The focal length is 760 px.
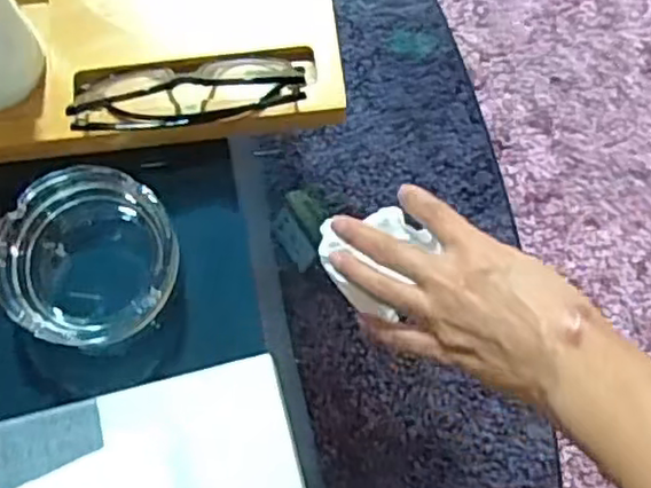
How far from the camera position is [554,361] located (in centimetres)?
35.4

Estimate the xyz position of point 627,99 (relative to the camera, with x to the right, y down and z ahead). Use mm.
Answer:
(400, -193, 1015)

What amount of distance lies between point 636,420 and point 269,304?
0.704 m

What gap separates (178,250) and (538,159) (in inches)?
24.69

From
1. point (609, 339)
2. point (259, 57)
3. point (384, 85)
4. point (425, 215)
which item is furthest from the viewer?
point (384, 85)

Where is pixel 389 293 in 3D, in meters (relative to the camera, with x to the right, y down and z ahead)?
(0.034, 0.027, 0.415)

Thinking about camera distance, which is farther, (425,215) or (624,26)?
(624,26)

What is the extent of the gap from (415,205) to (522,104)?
24.43 inches

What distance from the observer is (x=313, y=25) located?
49.5 centimetres

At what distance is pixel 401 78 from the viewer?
3.296 feet

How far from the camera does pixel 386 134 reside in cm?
98.6

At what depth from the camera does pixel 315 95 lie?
46.8 centimetres

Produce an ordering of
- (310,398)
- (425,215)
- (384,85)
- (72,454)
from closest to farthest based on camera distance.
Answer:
1. (72,454)
2. (425,215)
3. (310,398)
4. (384,85)

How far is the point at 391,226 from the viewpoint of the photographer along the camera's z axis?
0.461 m

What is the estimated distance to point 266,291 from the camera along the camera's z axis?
986 mm

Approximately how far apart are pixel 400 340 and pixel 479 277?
5.9cm

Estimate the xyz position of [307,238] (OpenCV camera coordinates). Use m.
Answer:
(-0.022, -0.007, 0.923)

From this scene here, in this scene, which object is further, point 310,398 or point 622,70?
point 622,70

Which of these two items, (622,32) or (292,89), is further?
(622,32)

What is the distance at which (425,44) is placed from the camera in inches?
40.02

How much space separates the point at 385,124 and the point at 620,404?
2.313ft

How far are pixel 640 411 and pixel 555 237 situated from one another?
658 mm

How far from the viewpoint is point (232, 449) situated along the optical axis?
0.386 m
